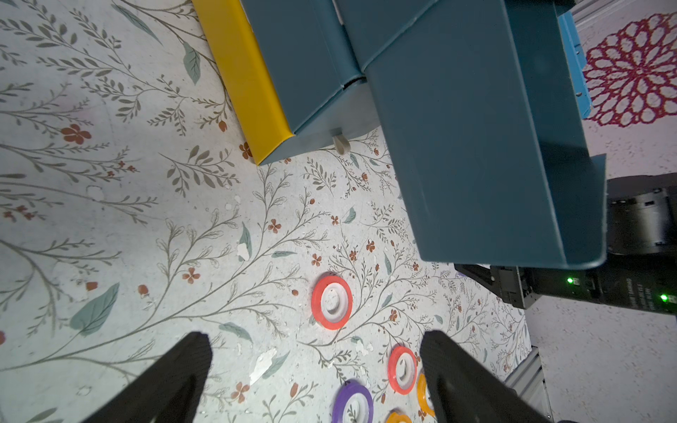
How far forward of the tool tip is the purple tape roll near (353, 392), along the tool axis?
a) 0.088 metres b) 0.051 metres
a
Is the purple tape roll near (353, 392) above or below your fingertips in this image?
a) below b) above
a
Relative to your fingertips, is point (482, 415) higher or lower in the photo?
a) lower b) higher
a
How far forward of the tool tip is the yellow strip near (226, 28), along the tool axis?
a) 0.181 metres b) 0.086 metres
a
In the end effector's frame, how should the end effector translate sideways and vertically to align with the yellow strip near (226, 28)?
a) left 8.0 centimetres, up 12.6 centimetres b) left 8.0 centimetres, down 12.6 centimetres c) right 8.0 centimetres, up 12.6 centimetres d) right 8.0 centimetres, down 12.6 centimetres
a
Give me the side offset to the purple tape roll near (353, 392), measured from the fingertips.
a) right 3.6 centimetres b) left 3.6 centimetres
a
